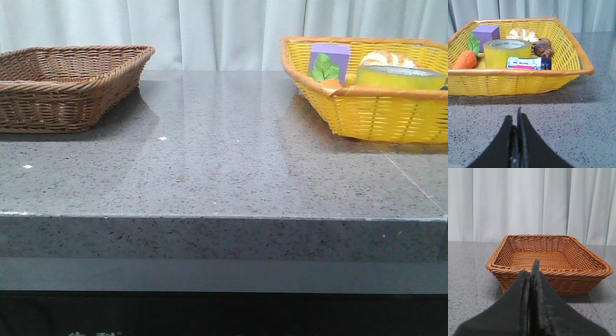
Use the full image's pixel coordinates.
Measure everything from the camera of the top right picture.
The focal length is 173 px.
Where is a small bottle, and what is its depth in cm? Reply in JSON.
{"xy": [528, 63], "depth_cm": 30.0}
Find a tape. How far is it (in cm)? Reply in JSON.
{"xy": [507, 53], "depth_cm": 35.5}
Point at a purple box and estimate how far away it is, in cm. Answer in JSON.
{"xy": [486, 34], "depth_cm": 46.6}
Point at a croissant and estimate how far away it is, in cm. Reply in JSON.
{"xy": [522, 34], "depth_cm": 48.7}
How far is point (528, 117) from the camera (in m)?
0.251
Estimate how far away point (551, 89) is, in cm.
28.8
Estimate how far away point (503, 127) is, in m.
0.094
